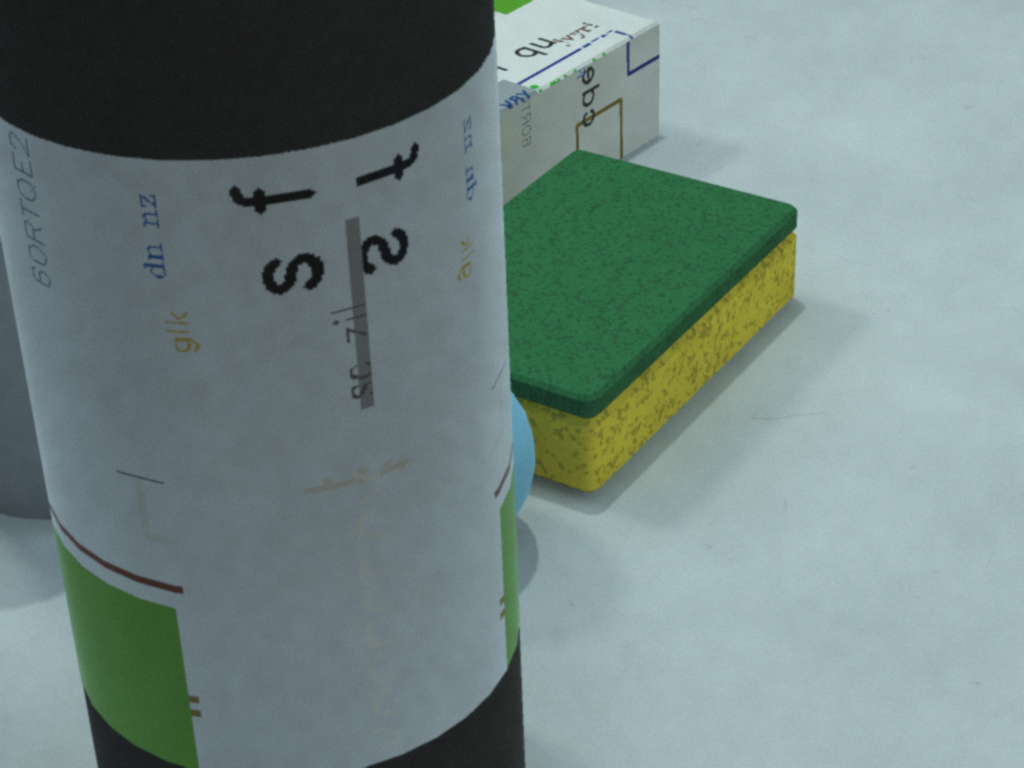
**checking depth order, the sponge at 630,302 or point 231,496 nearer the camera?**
point 231,496

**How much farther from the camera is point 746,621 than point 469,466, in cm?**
10.4 cm

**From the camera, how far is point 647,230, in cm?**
52.7 cm

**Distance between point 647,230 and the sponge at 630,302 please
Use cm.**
3.3 cm

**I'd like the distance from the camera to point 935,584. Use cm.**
45.4 cm

